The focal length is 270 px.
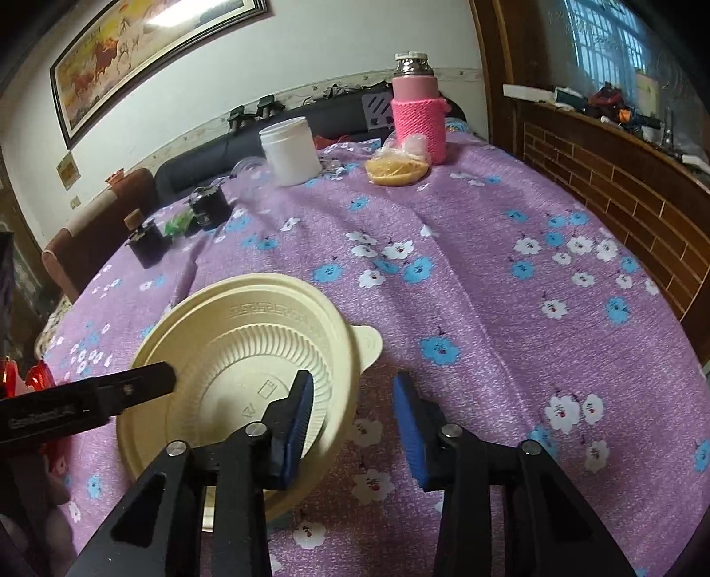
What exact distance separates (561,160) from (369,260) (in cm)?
98.0

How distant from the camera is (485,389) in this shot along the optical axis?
0.433ft

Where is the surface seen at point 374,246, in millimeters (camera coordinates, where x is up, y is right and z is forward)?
(54, 22, 240)

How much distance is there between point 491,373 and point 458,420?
34 millimetres

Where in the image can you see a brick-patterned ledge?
(621, 187)

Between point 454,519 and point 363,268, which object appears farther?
point 363,268

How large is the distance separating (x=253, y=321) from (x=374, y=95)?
45.7 centimetres

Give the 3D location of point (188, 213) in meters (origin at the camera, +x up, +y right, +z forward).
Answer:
(0.164, -0.283, 0.397)

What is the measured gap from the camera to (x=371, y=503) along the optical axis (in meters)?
0.104

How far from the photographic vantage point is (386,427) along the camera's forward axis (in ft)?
0.432

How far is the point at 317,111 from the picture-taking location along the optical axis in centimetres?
113.0

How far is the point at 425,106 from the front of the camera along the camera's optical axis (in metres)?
0.291

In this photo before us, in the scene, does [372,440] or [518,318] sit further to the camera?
[518,318]

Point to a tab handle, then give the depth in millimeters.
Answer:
(371, 342), 123 millimeters

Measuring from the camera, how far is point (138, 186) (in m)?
1.245

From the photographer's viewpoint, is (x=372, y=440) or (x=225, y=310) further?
(x=225, y=310)

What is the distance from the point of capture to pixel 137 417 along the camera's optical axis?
0.115m

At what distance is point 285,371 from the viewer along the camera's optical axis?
6.20 inches

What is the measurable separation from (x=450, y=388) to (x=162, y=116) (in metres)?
2.041
